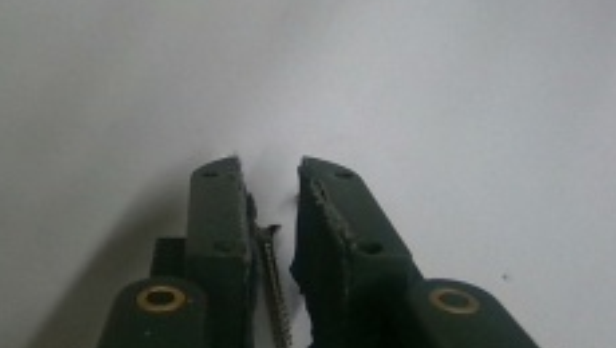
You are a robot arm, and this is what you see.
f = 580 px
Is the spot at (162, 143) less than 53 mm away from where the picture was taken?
No.

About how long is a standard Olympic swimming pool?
A standard Olympic swimming pool is 50 metres long.

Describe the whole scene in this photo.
Two dark gripper jaws reach in from the bottom of the view, with a thin metal screw visible in the gap between them. Behind them is a plain, pale grey surface with soft shadows. A tiny dark speck lies on the surface to the right.

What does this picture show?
It shows a close view of a dark two-jaw gripper over a pale surface, with a slender threaded screw in the gap between the jaws.

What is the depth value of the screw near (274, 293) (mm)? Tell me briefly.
I'd say 112 mm.

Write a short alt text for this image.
Dark robot gripper jaws with a metal screw between them over a plain pale surface.

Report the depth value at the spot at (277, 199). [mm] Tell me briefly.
That's 121 mm.

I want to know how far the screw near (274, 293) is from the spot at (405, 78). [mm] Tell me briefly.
The distance is about 62 mm.

